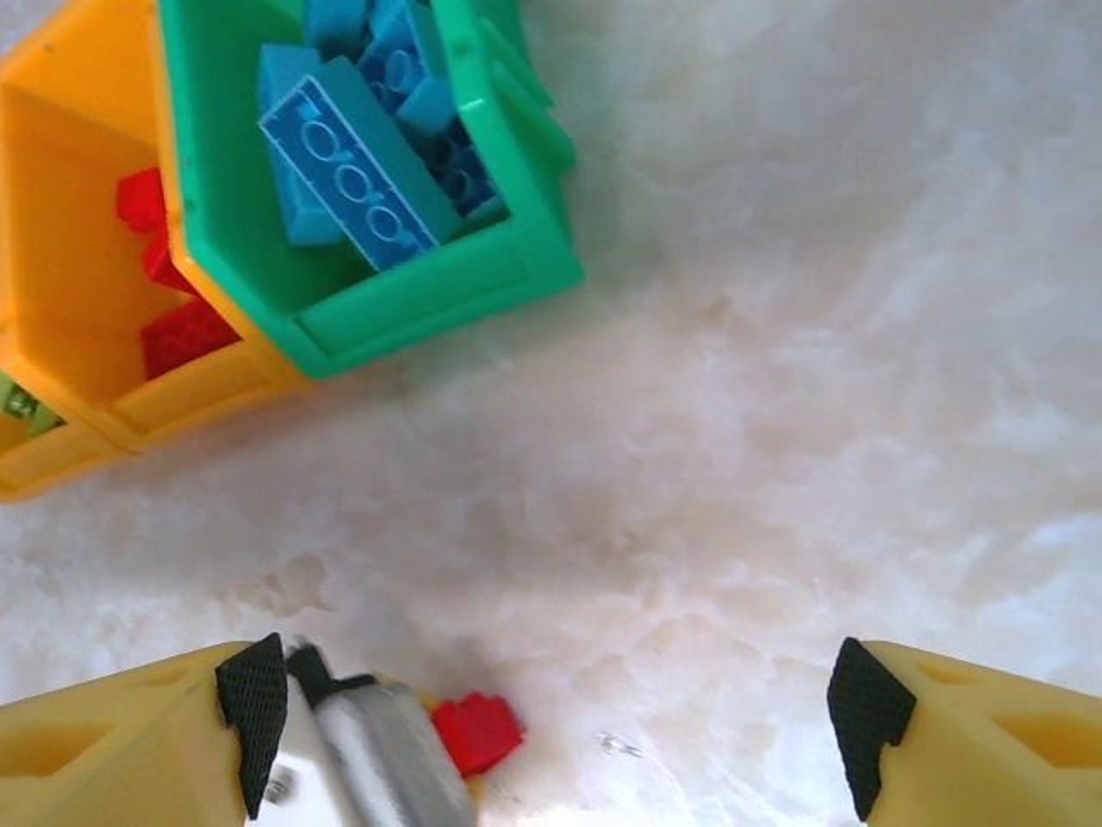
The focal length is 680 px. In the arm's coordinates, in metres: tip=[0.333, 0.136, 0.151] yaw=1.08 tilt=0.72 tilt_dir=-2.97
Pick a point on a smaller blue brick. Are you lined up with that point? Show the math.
Smaller blue brick: pixel (331, 128)
Where the gripper would land if lowered straight down: (761, 567)
Error right in the image ~ -0.112 m
Error up in the image ~ 0.140 m
Image right, in the arm's axes = (cos(yaw), sin(yaw)) = (cos(1.08), sin(1.08)) = (0.471, 0.882)
Image up, in the arm's axes = (-sin(yaw), cos(yaw)) = (-0.882, 0.471)
Move = error right * image right + error up * image up = -0.112 * (0.471, 0.882) + 0.140 * (-0.882, 0.471) = (-0.176, -0.033) m
Target = tip + move = (0.333, 0.136) + (-0.176, -0.033) = (0.157, 0.103) m
Length of the move = sqrt((-0.176)**2 + (-0.033)**2) = 0.179 m
Lined up (within 0.02 m)? 0.179 >= 0.02, so no
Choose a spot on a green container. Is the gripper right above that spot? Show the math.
Green container: pixel (334, 319)
Where the gripper would land if lowered straight down: (761, 567)
Error right in the image ~ -0.138 m
Error up in the image ~ 0.087 m
Image right, in the arm's axes = (cos(yaw), sin(yaw)) = (cos(1.08), sin(1.08)) = (0.471, 0.882)
Image up, in the arm's axes = (-sin(yaw), cos(yaw)) = (-0.882, 0.471)
Move = error right * image right + error up * image up = -0.138 * (0.471, 0.882) + 0.087 * (-0.882, 0.471) = (-0.142, -0.081) m
Target = tip + move = (0.333, 0.136) + (-0.142, -0.081) = (0.191, 0.055) m
Length of the move = sqrt((-0.142)**2 + (-0.081)**2) = 0.163 m
Lined up (within 0.02 m)? 0.163 >= 0.02, so no
